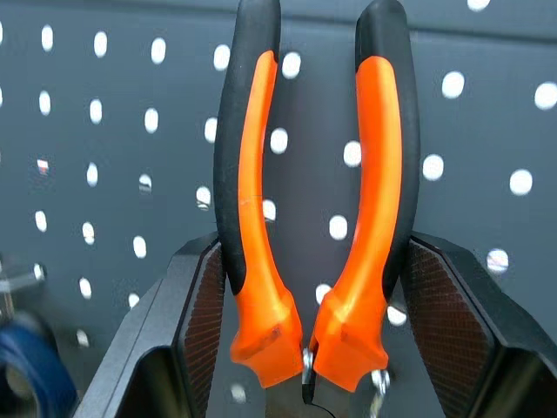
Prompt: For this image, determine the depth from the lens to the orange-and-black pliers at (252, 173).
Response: 8.5 cm

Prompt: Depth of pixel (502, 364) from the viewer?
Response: 5.8 cm

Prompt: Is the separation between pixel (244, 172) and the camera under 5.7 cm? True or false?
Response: false

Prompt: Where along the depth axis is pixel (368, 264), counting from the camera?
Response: 8.3 cm

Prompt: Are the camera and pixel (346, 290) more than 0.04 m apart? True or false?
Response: true

